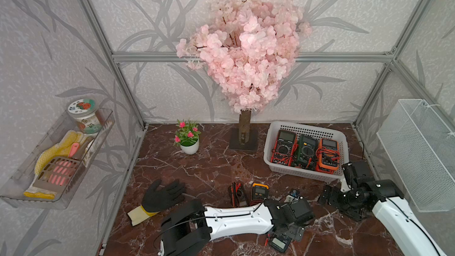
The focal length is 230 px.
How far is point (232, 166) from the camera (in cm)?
106.2
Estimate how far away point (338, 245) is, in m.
0.840
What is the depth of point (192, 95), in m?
1.141
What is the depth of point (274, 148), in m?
1.019
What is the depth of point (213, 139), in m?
1.163
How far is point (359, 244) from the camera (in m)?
0.844
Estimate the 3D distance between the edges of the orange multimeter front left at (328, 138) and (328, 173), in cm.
16.9
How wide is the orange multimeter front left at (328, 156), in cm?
10.1
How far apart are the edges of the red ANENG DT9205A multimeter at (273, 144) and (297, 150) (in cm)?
10.7
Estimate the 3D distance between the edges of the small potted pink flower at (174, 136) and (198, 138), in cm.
10.5
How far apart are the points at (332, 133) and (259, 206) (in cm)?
66.0
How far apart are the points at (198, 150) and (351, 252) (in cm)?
76.2
